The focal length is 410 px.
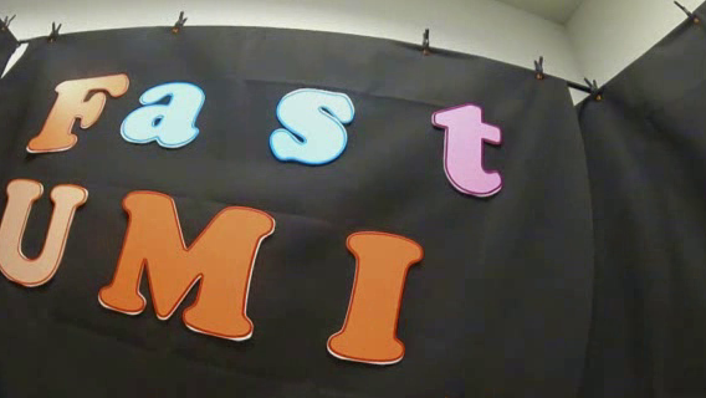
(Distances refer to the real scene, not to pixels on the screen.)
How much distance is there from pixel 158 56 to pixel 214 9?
159.7 centimetres

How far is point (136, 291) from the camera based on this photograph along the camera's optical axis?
724mm

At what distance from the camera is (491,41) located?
2.50 metres

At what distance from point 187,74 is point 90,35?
55.9 centimetres

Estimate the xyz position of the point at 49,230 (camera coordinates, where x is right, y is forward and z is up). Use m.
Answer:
(-0.708, 0.748, -0.068)

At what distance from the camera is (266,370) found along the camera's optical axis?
70.4 centimetres

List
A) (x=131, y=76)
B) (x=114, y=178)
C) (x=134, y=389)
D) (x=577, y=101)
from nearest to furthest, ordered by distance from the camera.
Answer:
(x=134, y=389) → (x=114, y=178) → (x=131, y=76) → (x=577, y=101)

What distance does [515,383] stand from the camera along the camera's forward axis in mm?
737

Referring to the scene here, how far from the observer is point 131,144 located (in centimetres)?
87.0

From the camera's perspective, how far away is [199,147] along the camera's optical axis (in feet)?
2.89

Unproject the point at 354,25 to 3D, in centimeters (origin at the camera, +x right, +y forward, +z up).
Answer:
(5.3, 240.1, 127.9)

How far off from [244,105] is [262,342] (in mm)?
635

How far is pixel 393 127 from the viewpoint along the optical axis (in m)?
0.96

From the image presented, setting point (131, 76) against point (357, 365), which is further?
point (131, 76)

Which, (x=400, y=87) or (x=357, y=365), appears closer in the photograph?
(x=357, y=365)

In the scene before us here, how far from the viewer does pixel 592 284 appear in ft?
2.78

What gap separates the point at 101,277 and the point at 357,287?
1.812 feet

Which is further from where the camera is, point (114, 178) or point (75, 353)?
point (114, 178)

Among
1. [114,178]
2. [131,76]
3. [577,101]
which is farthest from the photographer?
[577,101]

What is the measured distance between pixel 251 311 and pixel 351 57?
0.82 metres

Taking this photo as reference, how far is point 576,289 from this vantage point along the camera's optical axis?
83.7cm

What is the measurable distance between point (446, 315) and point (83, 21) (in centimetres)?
297.7

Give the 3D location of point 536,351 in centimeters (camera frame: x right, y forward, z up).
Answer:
(42.1, 76.8, -36.3)
